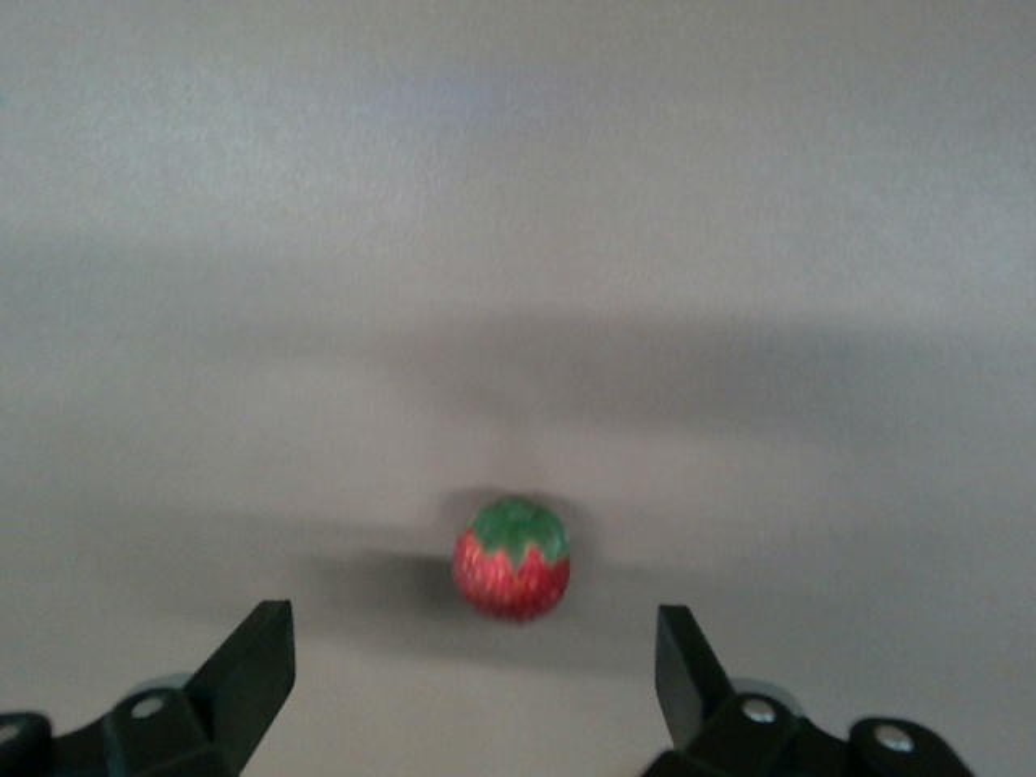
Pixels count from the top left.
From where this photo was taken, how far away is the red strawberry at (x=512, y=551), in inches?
The camera is 6.3 in from the red strawberry at (x=512, y=551).
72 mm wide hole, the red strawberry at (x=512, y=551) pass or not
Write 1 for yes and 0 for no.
1
